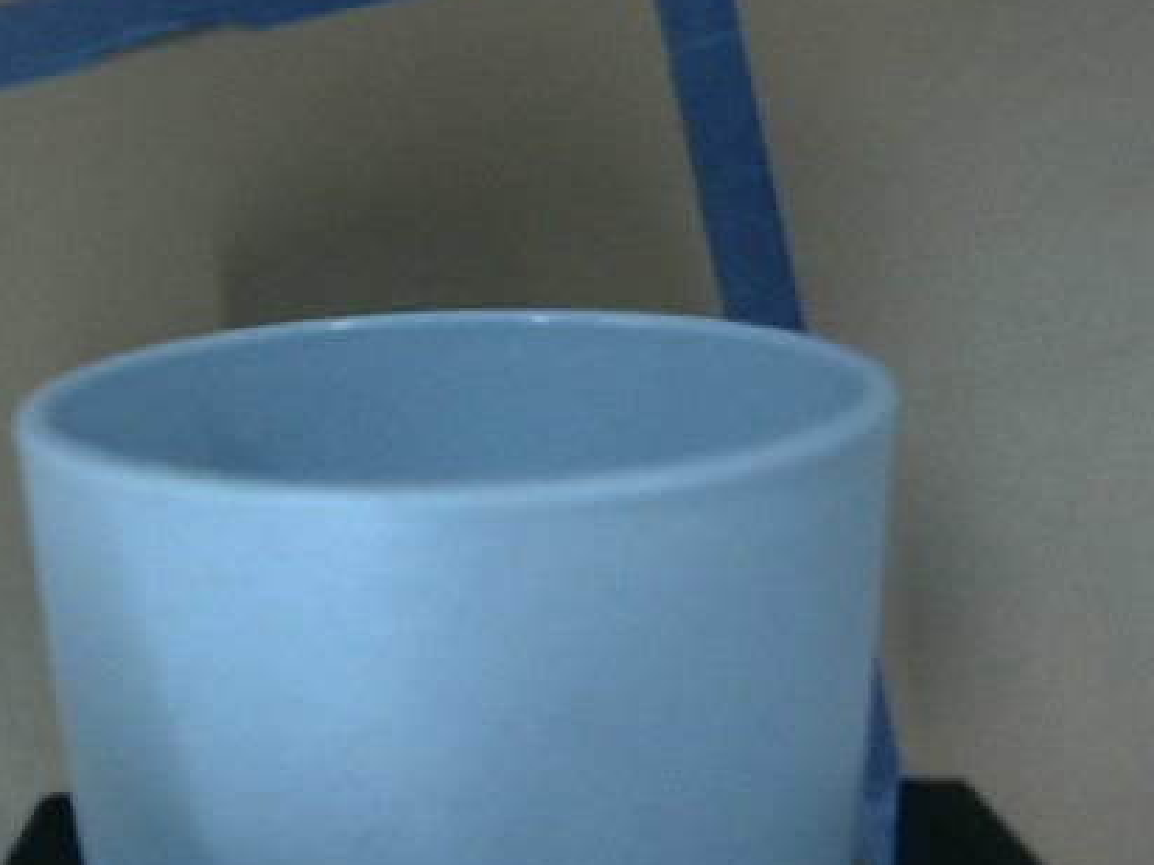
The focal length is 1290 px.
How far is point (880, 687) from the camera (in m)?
0.171
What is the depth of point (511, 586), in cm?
9.8
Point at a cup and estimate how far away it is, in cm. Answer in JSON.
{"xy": [446, 622], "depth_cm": 9.7}
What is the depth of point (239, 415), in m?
0.146
